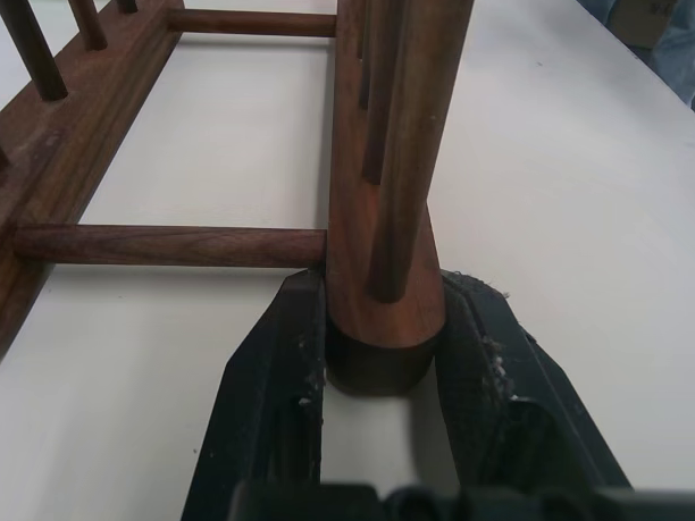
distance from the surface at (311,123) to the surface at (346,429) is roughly 11.6 cm
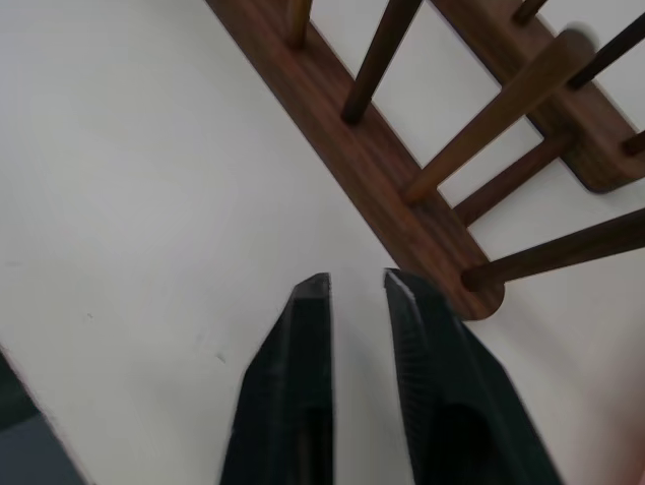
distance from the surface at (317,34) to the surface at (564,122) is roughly 11.7 cm
